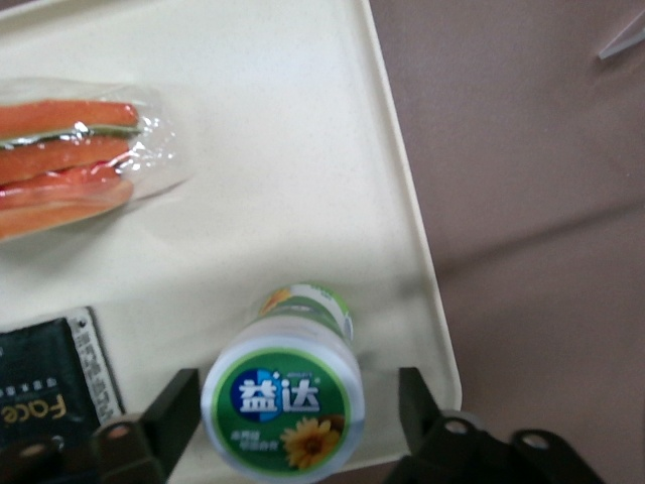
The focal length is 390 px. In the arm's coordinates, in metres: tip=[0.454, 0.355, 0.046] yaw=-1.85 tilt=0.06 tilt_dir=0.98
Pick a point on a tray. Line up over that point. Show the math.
Tray: pixel (298, 192)
Where the gripper would land: (302, 376)
Offset right in the image ≈ -0.006 m
Offset up in the image ≈ 0.073 m
Image right, in the arm's axes = (cos(yaw), sin(yaw)) = (cos(-1.85), sin(-1.85)) = (-0.276, -0.961)
Image up, in the arm's axes = (-sin(yaw), cos(yaw)) = (0.961, -0.276)
Move = offset right × image right + offset up × image up = -0.006 × (-0.276, -0.961) + 0.073 × (0.961, -0.276) = (0.072, -0.014) m
Goal = tip + move = (0.454, 0.355) + (0.072, -0.014) = (0.526, 0.341) m
Length of the move = √(0.072² + (-0.014)²) = 0.073 m
Lined up already (within 0.02 m)? 0.073 ≥ 0.02, so no
